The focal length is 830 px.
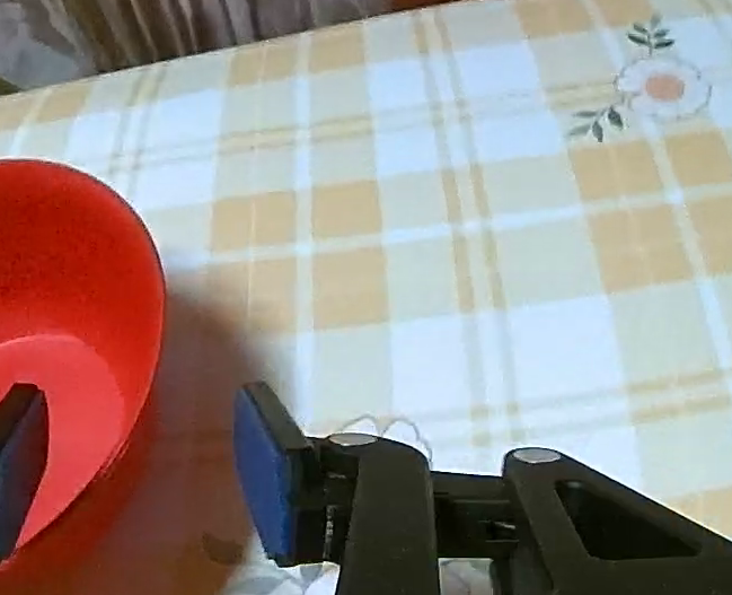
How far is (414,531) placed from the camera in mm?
81

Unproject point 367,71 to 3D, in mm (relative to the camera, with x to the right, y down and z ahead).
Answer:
(2, -75, 277)

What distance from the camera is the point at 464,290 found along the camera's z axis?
8.70 inches

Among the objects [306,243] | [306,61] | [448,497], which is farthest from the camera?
[306,61]

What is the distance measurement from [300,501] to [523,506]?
1.21 inches

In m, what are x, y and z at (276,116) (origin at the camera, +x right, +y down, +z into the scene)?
(-0.028, -0.059, 0.270)

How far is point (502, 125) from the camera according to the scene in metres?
0.25

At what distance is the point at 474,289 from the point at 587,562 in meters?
0.15

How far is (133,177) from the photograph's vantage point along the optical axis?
26.2 cm

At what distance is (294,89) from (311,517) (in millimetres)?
199

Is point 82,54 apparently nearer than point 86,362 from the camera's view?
No

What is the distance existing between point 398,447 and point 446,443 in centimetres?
9.7

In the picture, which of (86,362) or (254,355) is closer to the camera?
(86,362)

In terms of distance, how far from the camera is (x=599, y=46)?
0.877ft

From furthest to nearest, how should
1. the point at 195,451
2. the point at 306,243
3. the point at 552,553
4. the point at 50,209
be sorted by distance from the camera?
the point at 306,243 → the point at 195,451 → the point at 50,209 → the point at 552,553

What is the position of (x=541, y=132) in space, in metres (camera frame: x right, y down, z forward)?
(0.054, -0.048, 0.248)

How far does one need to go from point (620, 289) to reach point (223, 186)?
122mm

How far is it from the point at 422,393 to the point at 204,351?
2.32 inches

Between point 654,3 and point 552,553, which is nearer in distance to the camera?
point 552,553

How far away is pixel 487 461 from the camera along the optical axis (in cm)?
19.3

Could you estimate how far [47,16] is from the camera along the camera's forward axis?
0.35m

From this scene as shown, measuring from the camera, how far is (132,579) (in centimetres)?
18.5

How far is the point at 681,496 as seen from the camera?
0.18 meters
